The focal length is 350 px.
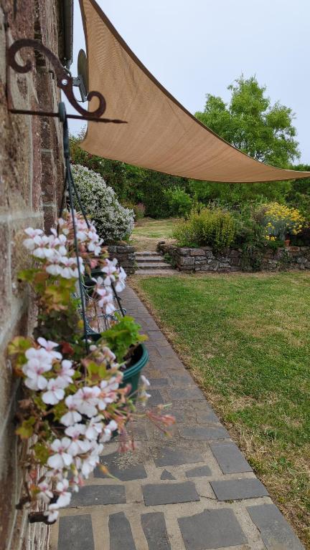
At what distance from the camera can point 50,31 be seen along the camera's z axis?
2.31 meters

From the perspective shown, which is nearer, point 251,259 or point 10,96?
point 10,96

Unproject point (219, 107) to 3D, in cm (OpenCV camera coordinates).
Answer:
(268, -693, 1438)

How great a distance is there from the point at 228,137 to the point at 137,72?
1174 cm

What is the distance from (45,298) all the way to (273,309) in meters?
4.66

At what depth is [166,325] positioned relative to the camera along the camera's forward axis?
13.9ft

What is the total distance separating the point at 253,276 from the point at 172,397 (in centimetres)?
523

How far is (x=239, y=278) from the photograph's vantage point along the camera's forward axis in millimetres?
7203

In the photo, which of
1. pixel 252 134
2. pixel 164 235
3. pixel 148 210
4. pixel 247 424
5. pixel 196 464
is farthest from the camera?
pixel 148 210

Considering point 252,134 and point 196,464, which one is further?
point 252,134

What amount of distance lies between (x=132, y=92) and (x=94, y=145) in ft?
4.06

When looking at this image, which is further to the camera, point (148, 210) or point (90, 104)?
point (148, 210)

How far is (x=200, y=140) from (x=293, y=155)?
13081mm

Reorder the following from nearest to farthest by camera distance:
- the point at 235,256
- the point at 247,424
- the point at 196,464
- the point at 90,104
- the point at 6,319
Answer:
the point at 6,319 → the point at 196,464 → the point at 247,424 → the point at 90,104 → the point at 235,256

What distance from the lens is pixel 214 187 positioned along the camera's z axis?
13.1 meters

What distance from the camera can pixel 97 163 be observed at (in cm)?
936

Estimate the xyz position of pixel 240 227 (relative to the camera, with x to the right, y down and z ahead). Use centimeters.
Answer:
(188, -105, 771)

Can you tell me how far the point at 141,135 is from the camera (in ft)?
10.2

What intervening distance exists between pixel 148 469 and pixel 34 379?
1.48m

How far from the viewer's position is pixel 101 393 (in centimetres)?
72

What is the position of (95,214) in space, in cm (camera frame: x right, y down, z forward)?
(-117, -119, 688)

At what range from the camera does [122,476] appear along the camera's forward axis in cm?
182

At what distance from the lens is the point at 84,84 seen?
11.2ft
